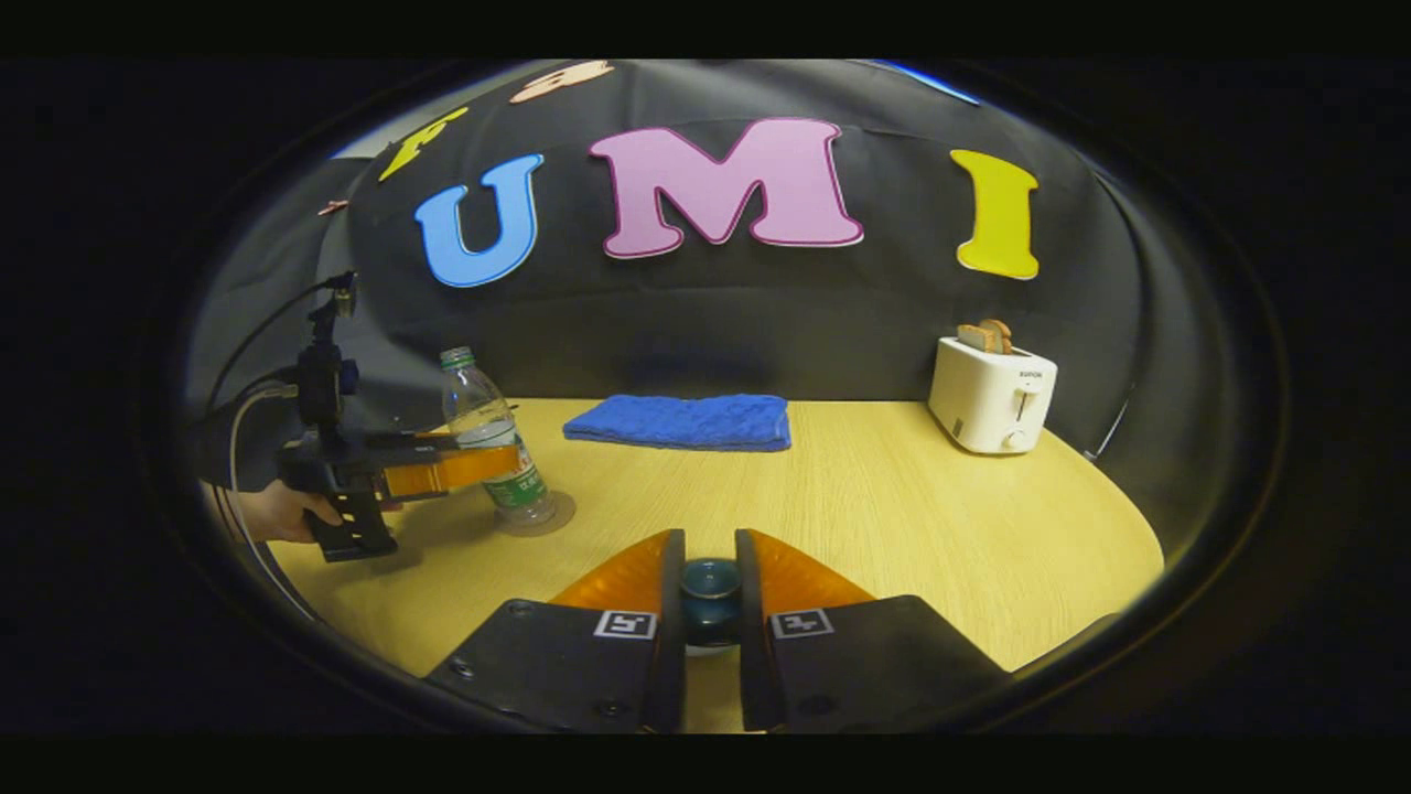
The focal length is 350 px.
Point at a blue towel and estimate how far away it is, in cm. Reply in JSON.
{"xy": [742, 420], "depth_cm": 49.9}
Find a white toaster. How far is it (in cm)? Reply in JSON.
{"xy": [992, 387], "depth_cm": 33.9}
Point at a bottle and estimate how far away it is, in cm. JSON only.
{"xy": [477, 411], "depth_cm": 25.3}
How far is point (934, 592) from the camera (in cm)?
19.8
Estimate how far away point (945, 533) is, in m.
0.262
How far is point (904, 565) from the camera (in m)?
0.237
